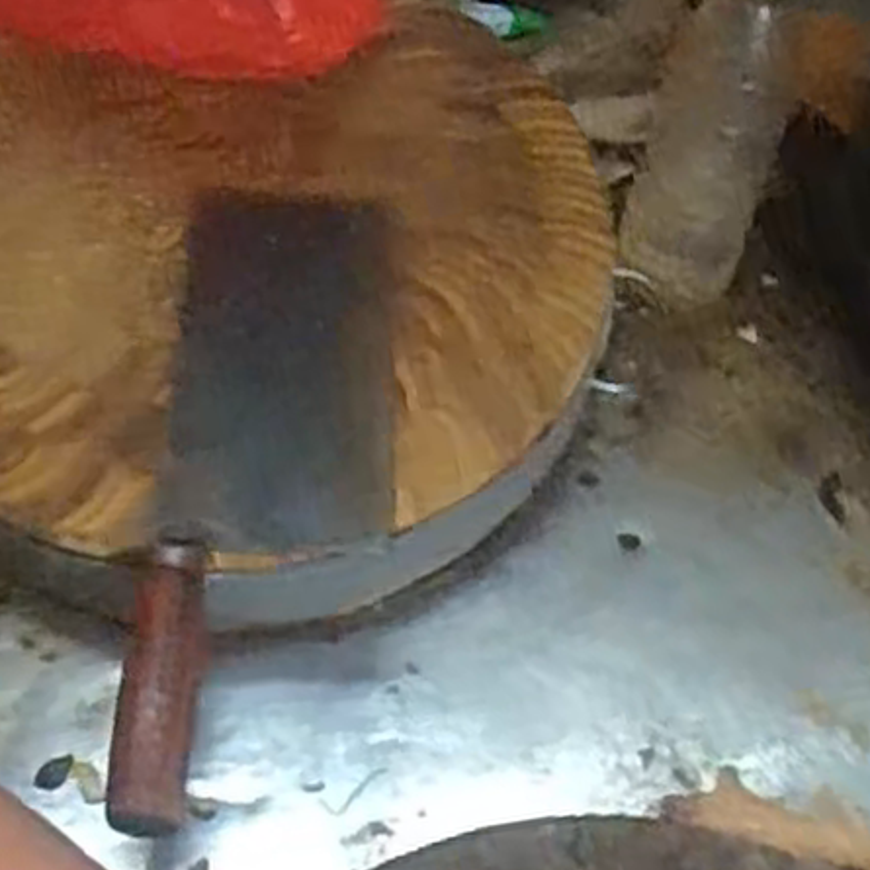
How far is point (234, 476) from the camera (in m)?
0.58
